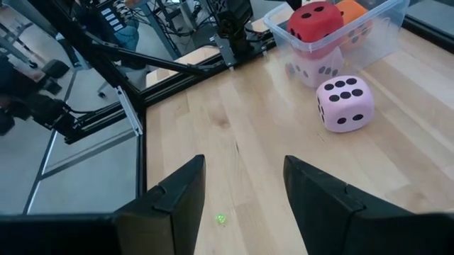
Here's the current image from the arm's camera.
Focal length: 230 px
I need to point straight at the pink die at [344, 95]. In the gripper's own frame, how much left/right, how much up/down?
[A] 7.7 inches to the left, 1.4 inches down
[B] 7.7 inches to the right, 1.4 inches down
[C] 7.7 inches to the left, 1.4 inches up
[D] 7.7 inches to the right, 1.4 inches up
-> B
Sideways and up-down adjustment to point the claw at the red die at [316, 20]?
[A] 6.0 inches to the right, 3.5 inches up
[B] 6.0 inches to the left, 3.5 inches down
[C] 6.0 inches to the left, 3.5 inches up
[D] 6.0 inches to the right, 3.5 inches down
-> A
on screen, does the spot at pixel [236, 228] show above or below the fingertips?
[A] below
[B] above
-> A
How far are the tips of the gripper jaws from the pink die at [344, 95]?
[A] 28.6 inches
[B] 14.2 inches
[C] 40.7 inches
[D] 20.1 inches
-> B
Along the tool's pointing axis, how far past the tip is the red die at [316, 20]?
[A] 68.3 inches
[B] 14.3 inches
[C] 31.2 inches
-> B
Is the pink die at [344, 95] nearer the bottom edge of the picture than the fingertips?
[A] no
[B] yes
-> A
